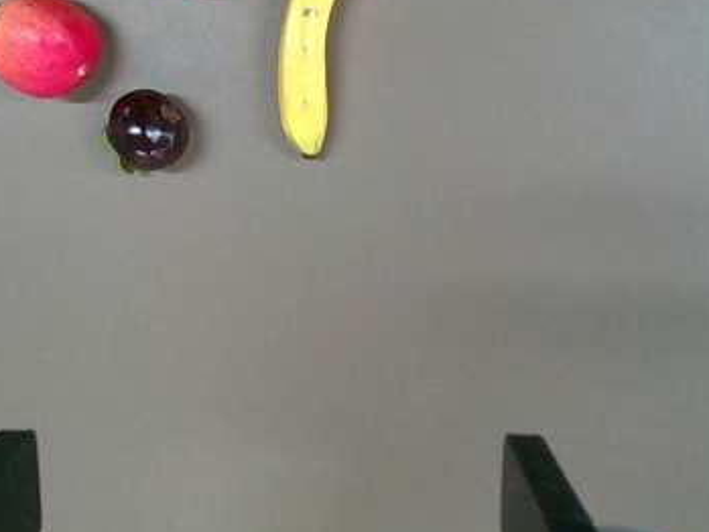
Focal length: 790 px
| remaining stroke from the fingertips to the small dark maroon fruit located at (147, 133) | 41cm |
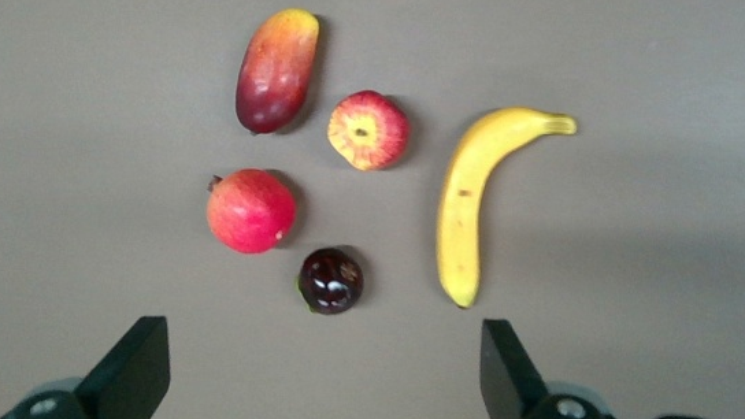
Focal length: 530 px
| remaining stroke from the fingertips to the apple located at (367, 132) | 29cm |
